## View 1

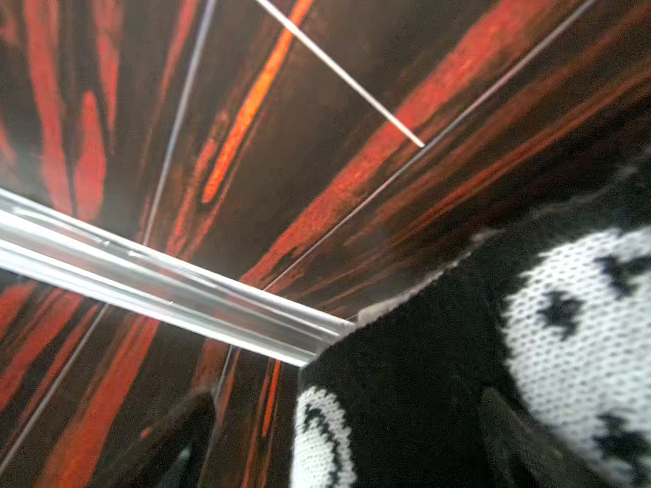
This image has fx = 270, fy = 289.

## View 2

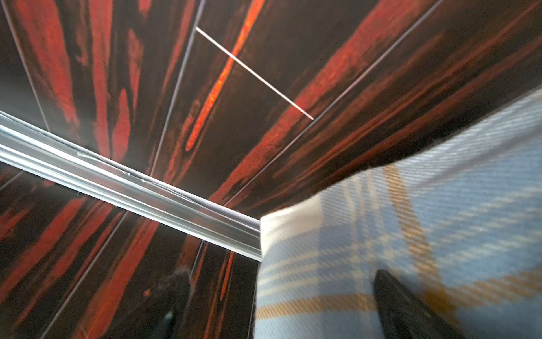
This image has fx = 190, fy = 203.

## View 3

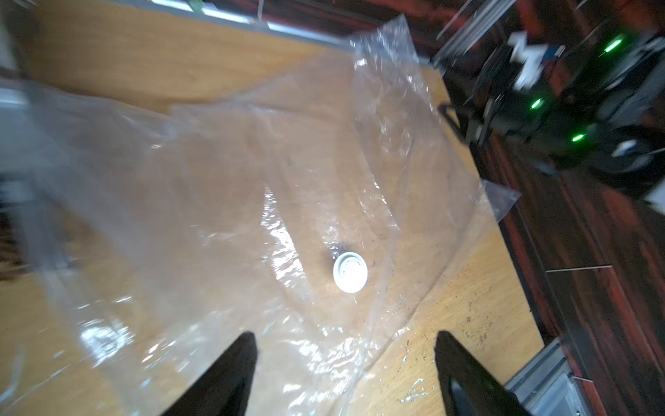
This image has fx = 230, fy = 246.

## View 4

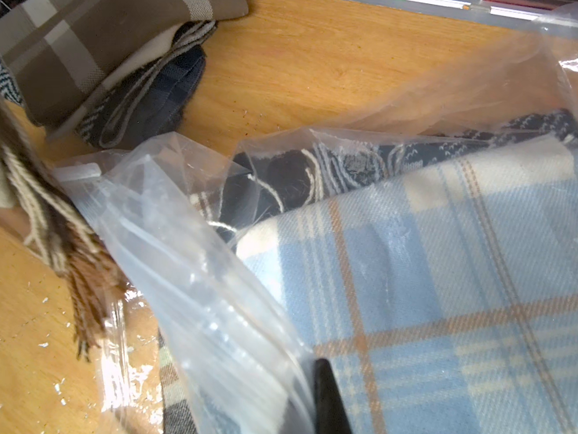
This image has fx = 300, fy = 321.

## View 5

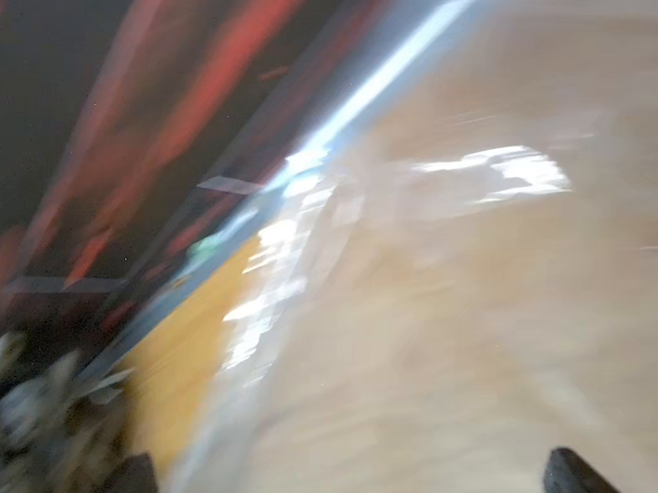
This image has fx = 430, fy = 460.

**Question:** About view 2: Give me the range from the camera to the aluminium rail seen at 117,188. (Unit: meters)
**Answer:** 0.247 m

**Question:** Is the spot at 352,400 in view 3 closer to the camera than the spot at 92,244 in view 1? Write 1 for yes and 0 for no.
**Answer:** 0

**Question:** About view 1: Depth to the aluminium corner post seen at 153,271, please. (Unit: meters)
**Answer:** 0.246 m

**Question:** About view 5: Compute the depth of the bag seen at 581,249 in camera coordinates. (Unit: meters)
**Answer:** 0.192 m

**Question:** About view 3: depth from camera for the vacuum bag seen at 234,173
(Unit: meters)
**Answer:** 0.336 m

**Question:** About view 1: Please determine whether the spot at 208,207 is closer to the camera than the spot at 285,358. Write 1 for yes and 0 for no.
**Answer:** 1

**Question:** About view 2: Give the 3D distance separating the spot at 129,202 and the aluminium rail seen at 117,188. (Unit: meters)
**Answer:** 0.022 m

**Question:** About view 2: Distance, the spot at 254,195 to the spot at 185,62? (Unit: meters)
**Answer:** 0.178 m

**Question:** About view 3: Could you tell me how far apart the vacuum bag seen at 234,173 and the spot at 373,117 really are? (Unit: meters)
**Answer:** 0.308 m

